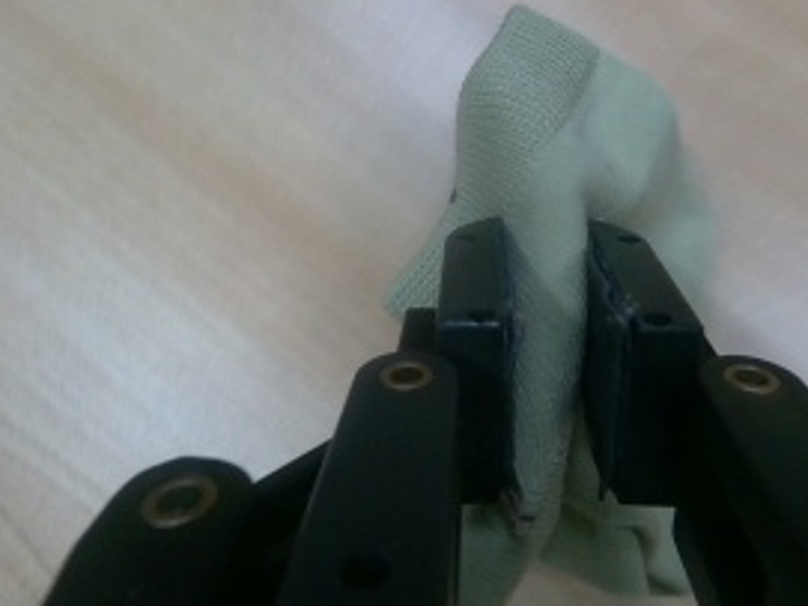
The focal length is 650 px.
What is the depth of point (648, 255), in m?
0.09
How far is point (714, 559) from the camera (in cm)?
6.8
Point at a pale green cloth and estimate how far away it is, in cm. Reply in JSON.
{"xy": [567, 135], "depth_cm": 10.9}
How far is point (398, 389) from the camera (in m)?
0.07
